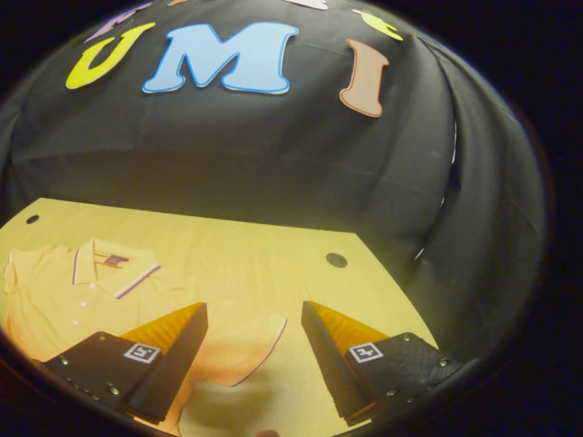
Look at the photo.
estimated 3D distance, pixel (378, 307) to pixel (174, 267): 14.4 inches
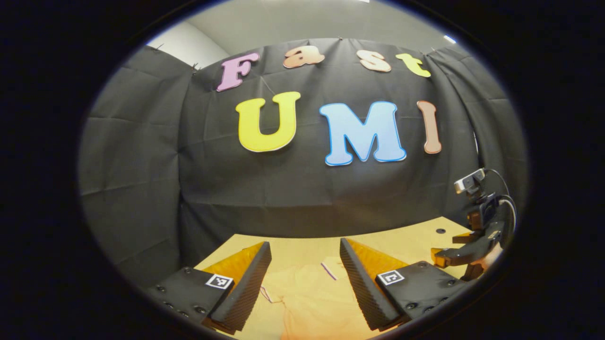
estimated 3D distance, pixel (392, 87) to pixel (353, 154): 13.9 inches
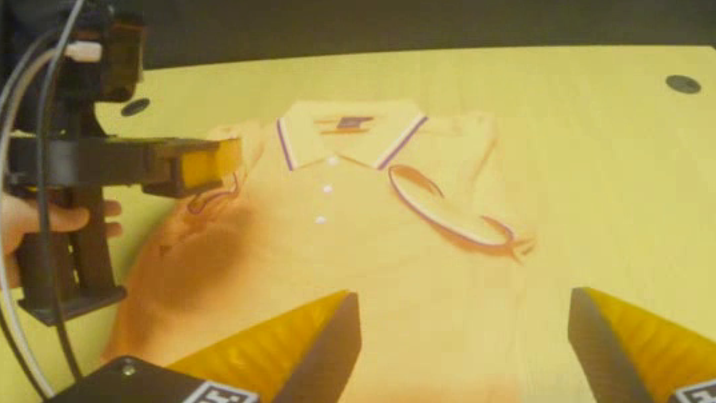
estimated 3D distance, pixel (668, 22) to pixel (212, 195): 28.2 inches
